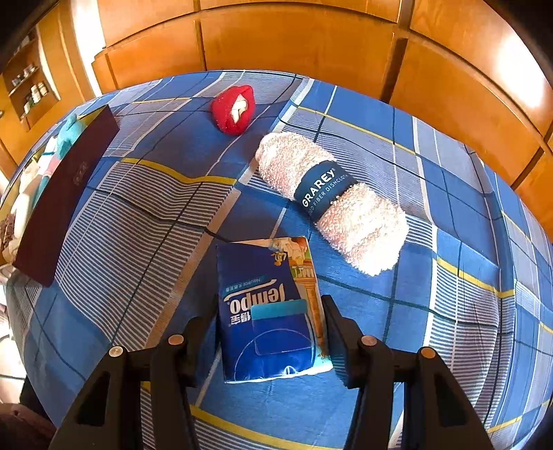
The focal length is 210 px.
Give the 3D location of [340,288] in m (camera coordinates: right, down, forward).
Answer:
(0.044, 0.030, 0.129)

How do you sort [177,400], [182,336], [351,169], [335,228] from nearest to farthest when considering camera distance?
[177,400] → [182,336] → [335,228] → [351,169]

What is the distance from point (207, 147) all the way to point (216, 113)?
41 millimetres

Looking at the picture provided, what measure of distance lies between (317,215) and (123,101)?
492 millimetres

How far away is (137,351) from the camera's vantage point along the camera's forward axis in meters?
0.07

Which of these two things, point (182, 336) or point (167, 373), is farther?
point (182, 336)

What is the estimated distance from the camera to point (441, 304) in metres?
0.12

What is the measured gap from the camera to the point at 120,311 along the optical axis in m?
0.12

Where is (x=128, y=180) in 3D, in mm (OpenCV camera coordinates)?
(-143, -61, 169)

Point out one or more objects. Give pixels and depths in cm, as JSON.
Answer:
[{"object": "pink rolled dishcloth", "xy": [332, 197], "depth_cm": 12.3}, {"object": "blue Tempo tissue pack", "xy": [266, 312], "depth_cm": 9.3}]

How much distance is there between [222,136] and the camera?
0.659 ft

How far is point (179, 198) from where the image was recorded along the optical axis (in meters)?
0.16

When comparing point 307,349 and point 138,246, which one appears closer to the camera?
point 307,349

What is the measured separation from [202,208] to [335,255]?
10.3cm

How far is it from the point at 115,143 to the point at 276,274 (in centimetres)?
29.3

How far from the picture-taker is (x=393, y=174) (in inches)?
7.31

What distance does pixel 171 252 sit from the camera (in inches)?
5.38

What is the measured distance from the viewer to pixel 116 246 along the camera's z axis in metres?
0.14
